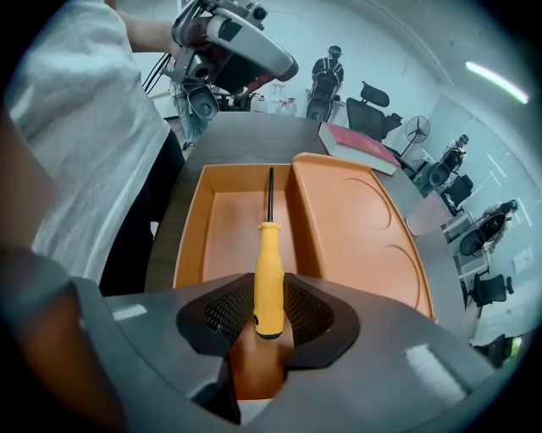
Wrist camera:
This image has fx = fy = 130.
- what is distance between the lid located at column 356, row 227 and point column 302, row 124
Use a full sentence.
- Between the lid located at column 356, row 227 and point column 302, row 124, the distance is 501 mm.
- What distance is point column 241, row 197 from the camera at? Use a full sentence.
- The range from the camera to point column 241, row 197 is 194 mm.
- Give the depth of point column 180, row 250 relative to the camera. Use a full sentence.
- The camera sees point column 180, row 250 at a depth of 92 mm.
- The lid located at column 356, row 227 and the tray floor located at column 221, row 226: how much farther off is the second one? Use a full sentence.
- The tray floor located at column 221, row 226 is farther from the camera than the lid located at column 356, row 227 by 47 mm.
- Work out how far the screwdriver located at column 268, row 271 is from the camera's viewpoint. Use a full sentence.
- Relative to the camera, the screwdriver located at column 268, row 271 sits at a depth of 100 mm.
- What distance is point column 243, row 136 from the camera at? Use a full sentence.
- In camera coordinates, point column 243, row 136 has a depth of 323 mm.
